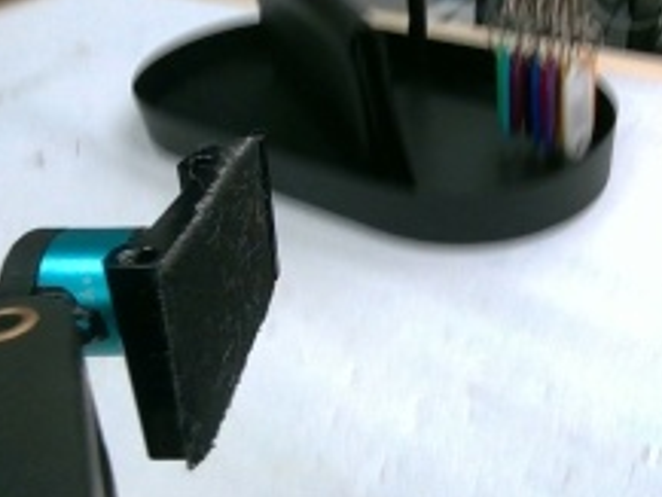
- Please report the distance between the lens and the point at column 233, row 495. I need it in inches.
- 8.5 inches from the camera.
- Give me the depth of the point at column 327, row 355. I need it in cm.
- The depth is 25.5 centimeters.
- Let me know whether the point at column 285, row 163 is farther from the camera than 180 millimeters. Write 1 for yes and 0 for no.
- 1
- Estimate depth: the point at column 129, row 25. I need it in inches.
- Depth: 23.4 inches.
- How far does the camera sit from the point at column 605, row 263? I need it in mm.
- The point at column 605, row 263 sits about 268 millimeters away.
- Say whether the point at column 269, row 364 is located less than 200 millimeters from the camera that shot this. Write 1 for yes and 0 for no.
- 0
